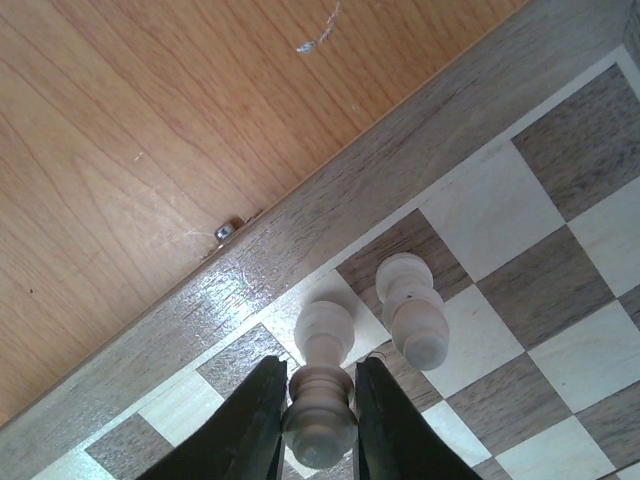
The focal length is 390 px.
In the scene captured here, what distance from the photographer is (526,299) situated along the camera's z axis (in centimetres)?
11.9

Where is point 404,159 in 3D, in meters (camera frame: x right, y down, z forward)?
(0.023, -0.022, 0.110)

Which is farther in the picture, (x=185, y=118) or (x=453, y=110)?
(x=185, y=118)

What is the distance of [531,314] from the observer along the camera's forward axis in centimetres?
12.0

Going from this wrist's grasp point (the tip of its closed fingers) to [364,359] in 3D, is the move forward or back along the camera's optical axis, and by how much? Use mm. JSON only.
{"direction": "forward", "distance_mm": 34}

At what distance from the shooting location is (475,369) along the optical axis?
0.127 m

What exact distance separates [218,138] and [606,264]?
129mm

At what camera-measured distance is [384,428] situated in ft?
0.203

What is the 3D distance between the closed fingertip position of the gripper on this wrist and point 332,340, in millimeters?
13

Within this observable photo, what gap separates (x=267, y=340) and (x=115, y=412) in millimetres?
67

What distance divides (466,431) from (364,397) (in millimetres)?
77

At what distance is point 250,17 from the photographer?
0.124 m

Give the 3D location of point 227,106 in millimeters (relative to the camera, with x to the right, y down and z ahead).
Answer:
(-32, -45, 132)

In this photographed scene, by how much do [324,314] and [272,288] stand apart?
2.0 cm

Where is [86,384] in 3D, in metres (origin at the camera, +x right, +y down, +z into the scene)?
(-0.085, 0.052, 0.140)

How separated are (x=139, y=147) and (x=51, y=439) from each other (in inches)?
4.59

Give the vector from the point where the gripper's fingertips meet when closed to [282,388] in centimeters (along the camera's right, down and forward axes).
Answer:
(-1.0, 0.0, -0.8)

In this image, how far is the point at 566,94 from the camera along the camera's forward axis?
0.102 meters

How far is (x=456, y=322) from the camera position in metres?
0.123

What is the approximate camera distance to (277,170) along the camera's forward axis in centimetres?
13.7

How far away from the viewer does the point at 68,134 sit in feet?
0.454

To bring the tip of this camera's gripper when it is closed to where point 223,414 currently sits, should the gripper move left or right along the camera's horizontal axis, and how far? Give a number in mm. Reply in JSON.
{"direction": "left", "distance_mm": 17}

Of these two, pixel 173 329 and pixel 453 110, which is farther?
pixel 173 329

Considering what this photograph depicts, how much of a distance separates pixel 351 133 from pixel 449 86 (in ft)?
0.124

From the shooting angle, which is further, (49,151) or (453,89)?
(49,151)
